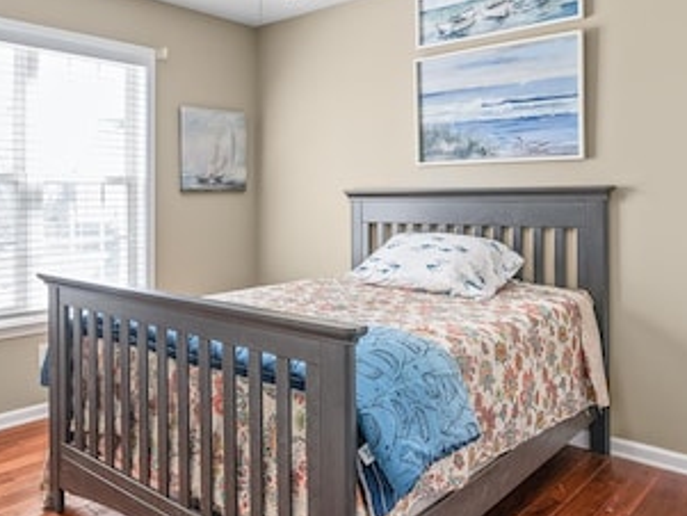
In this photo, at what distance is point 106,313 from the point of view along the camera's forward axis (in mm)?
2121

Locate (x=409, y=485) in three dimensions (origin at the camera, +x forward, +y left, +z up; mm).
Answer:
(1573, -146, -524)

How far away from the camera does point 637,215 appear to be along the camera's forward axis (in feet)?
9.58

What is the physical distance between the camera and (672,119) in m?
2.81

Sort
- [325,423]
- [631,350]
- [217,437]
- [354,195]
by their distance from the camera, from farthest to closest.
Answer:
1. [354,195]
2. [631,350]
3. [217,437]
4. [325,423]

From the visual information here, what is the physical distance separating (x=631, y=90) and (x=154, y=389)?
2347 millimetres

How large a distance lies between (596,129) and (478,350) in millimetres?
1421

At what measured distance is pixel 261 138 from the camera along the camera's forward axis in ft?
14.3

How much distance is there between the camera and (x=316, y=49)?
13.0ft

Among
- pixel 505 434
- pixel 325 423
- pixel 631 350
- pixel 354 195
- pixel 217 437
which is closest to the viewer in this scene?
pixel 325 423

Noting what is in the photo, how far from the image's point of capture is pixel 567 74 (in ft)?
9.84

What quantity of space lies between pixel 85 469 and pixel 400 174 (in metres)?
2.23

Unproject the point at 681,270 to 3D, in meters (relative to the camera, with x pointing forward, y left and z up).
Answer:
(2.84, -1.39, -0.04)

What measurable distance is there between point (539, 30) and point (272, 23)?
6.16ft

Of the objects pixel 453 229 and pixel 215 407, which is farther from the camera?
pixel 453 229

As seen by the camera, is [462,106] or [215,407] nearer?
[215,407]

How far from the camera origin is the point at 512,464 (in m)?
2.33

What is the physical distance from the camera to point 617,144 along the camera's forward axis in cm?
295

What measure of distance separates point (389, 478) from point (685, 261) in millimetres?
1878

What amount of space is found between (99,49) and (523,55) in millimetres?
2238

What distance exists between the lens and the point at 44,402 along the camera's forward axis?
3.32 metres

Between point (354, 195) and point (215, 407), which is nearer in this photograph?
point (215, 407)

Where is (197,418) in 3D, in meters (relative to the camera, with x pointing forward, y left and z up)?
(1.86, 0.43, -0.46)
